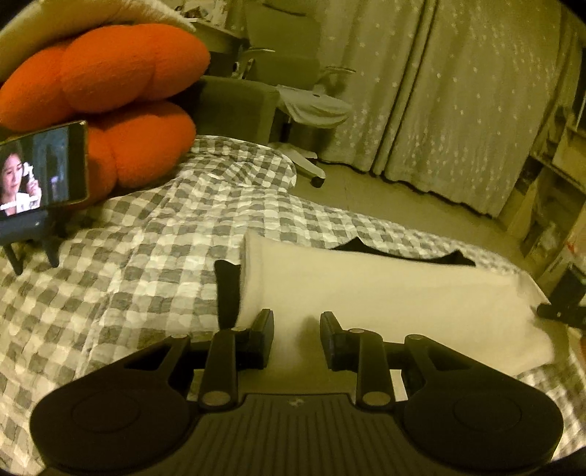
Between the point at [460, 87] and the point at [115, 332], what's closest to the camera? point at [115, 332]
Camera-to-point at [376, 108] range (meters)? 1.564
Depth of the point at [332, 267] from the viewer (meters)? 0.219
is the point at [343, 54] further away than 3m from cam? No
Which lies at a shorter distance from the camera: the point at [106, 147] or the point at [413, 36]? point at [106, 147]
